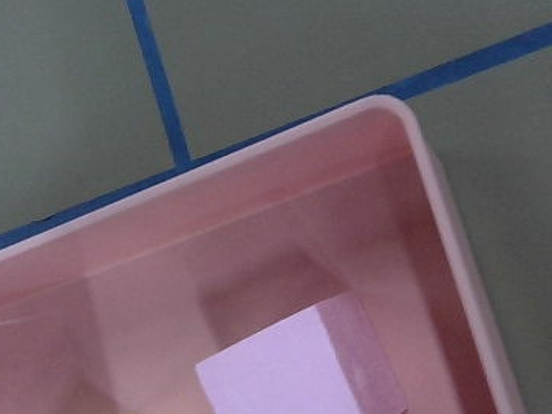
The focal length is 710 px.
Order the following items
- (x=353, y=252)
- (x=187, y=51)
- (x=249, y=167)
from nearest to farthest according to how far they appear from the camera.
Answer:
(x=249, y=167) < (x=353, y=252) < (x=187, y=51)

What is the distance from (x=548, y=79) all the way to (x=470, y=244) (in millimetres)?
84

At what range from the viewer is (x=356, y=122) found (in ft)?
0.854

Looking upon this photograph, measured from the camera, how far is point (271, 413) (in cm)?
30.1

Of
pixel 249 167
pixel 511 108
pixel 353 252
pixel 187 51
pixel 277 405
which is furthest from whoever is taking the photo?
pixel 187 51

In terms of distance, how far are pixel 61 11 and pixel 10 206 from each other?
119 mm

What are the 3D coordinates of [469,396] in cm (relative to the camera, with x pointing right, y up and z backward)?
(9.0, -8.9, -33.2)

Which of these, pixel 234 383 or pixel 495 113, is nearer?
pixel 234 383

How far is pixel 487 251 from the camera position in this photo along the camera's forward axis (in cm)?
33.1

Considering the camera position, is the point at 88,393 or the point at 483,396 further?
the point at 88,393

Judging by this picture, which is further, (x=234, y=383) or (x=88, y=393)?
(x=88, y=393)

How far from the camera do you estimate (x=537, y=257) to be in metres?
0.323

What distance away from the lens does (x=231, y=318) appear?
37.6cm

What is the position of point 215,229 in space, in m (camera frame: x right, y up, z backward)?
(-0.032, -0.012, -0.380)

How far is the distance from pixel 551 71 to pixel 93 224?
21.3 cm

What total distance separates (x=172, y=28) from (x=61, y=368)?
0.203 m

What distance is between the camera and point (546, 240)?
12.67 inches

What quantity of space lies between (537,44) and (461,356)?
0.149 m

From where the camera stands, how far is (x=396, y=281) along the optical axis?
34.4cm

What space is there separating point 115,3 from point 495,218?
0.240 m

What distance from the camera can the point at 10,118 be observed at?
43.2 centimetres

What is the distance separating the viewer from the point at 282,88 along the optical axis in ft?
1.208

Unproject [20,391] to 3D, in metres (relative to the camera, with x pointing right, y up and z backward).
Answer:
(-0.149, -0.108, -0.426)
